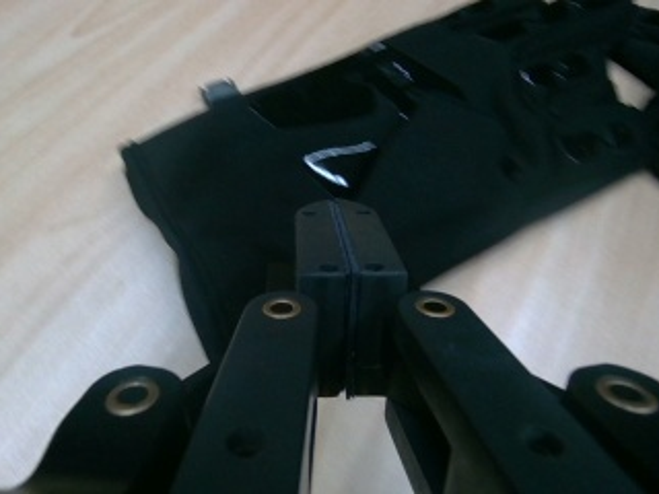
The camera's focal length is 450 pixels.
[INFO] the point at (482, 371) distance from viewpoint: 62 millimetres.
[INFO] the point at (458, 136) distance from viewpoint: 158 millimetres.
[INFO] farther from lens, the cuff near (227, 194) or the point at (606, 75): The point at (606, 75).
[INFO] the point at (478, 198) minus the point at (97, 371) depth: 21 millimetres.
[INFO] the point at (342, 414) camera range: 130 millimetres.
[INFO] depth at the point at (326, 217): 105 millimetres.
